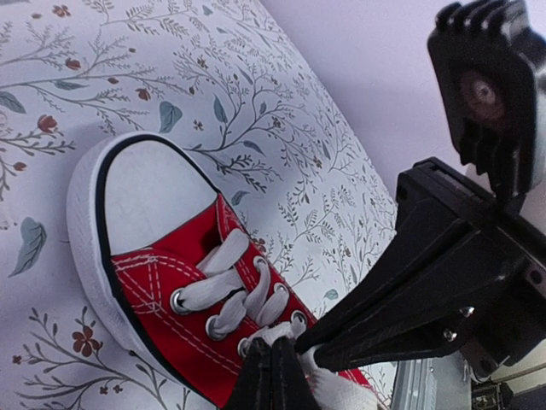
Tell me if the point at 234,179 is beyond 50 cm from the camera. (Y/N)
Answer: N
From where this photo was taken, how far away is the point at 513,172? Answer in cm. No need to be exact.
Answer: 6 cm
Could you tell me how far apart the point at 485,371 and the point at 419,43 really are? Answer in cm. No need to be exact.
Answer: 59 cm
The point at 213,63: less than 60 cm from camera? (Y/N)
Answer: Y
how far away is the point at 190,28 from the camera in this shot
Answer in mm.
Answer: 269 mm
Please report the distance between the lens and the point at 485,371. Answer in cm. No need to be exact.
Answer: 9 cm
